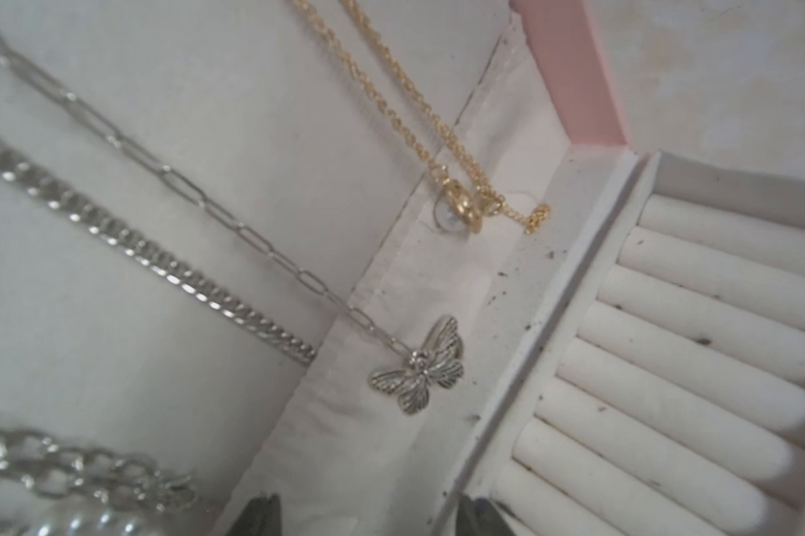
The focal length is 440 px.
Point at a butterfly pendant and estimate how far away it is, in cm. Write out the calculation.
Pixel: (433, 368)
Edges: (393, 395), (461, 340)
Span in pixels = √((461 − 393)² + (395 − 340)²) = 87 px
True span ≈ 2.5 cm
Distance = focal length × true span ÷ span in pixels = 440 × 2.5 ÷ 87 = 12.6 cm
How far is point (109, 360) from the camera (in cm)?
7.4
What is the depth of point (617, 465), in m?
0.116
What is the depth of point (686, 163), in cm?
12.9
